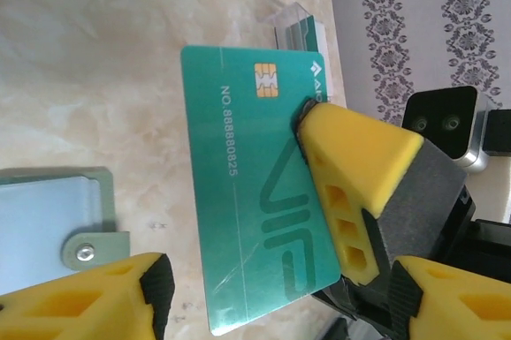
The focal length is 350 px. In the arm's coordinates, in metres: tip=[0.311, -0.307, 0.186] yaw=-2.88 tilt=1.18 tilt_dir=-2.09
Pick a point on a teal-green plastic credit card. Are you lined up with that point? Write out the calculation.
Teal-green plastic credit card: pixel (256, 185)
Spot straight below the gripper: (225, 267)
Offset right in the picture: about 0.005 m
Offset up in the picture: about 0.025 m
Picture right, in the arm's axes = (cos(yaw), sin(yaw)) = (cos(-2.88), sin(-2.88)) = (-0.966, -0.259)
Picture up, in the arm's axes = (-sin(yaw), cos(yaw)) = (0.259, -0.966)
Move = offset right * picture right + offset up * picture up = 0.005 * (-0.966, -0.259) + 0.025 * (0.259, -0.966) = (0.002, -0.025) m
Goal = tip + move = (0.311, -0.307) + (0.002, -0.025) = (0.313, -0.332) m
Length of the move = sqrt(0.002^2 + (-0.025)^2) = 0.025 m
Lined up (within 0.02 m)? 0.025 >= 0.02, so no
